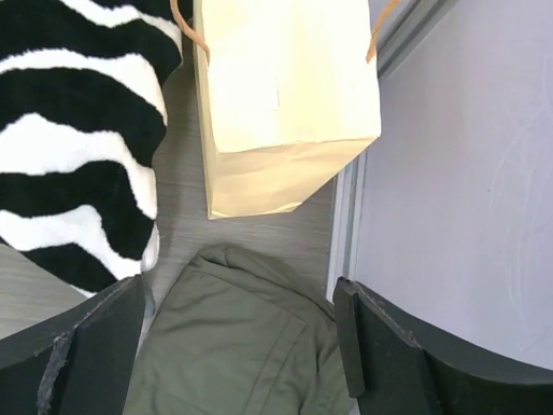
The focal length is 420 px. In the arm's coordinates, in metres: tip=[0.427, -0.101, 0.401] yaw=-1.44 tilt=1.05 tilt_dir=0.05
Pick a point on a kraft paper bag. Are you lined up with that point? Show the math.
Kraft paper bag: at (287, 83)
Going straight down, the gripper lands at: (204, 301)
Offset right in the picture ≈ 0.047 m
Offset up in the picture ≈ 0.147 m
Picture right, in the arm's axes = (cos(yaw), sin(yaw)) = (cos(-1.44), sin(-1.44)) = (0.130, -0.991)
Picture up, in the arm's axes = (-sin(yaw), cos(yaw)) = (0.991, 0.130)
Move = offset right × picture right + offset up × picture up = 0.047 × (0.130, -0.991) + 0.147 × (0.991, 0.130) = (0.152, -0.027) m
Goal = tip + move = (0.427, -0.101) + (0.152, -0.027) = (0.579, -0.128) m
Distance to move = √(0.152² + (-0.027)²) = 0.154 m
Lined up (within 0.02 m)? 0.154 ≥ 0.02, so no
